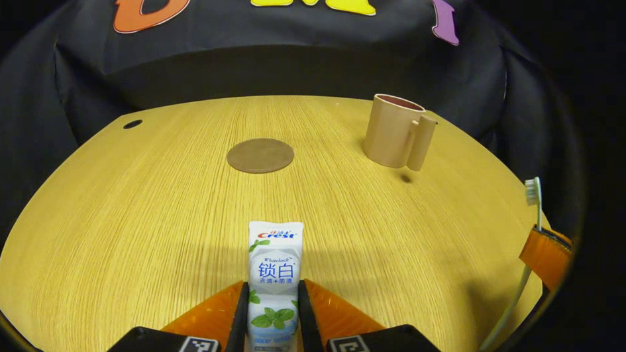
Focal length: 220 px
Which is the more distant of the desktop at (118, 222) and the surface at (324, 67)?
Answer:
surface at (324, 67)
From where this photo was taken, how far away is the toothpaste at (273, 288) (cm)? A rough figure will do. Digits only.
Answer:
11
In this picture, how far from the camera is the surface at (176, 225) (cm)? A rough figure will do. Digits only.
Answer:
17
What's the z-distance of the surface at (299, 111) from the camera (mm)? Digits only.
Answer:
455
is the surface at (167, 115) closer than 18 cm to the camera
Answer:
No
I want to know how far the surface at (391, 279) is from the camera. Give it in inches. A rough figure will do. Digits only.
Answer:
6
